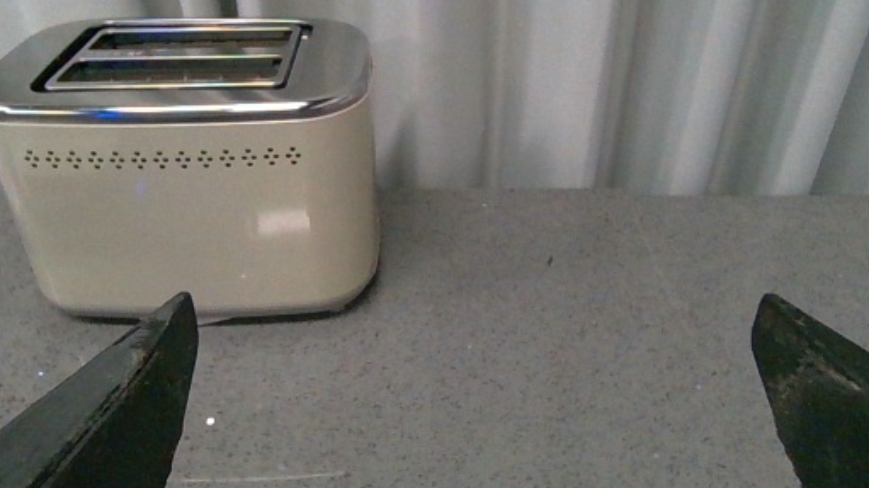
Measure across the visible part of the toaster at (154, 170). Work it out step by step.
True size ~ 23.5 cm
Edge pixels: (1, 178), (373, 160)
Size in pixels = sqrt((373 - 1)**2 + (178 - 160)**2) = 372 px
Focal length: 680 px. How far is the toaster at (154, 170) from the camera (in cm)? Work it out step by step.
Distance from the camera = focal length * true size / size in pixels = 680 * 23.5 / 372 = 43.0 cm
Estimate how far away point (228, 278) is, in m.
0.459
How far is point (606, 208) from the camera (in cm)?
61.8
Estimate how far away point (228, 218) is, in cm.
43.2
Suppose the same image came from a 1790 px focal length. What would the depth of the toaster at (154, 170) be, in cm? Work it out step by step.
Distance from the camera = focal length * true size / size in pixels = 1790 * 23.5 / 372 = 113.1 cm
